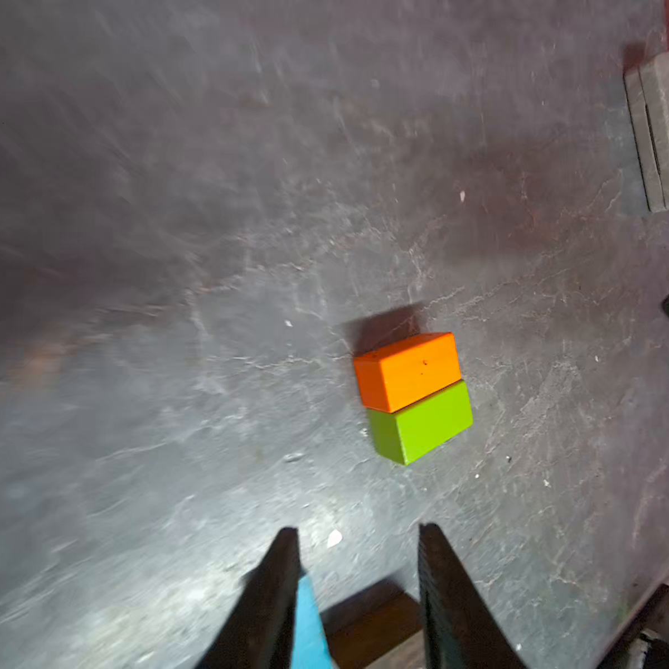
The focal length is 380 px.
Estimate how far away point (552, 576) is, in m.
0.34
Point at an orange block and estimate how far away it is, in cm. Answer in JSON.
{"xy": [402, 372], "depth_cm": 21.3}
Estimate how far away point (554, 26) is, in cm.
36.5
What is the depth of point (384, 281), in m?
0.25
